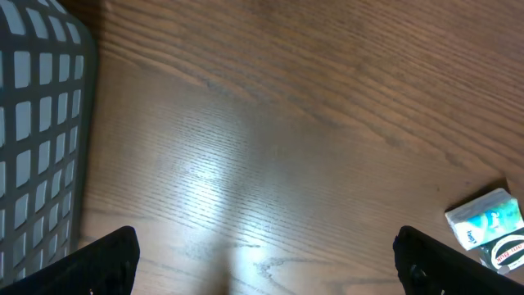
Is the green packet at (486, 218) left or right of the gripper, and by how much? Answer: right 27.6 centimeters
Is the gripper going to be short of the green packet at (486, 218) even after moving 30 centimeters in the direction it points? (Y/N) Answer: N
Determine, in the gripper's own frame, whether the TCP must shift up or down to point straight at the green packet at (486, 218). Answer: down
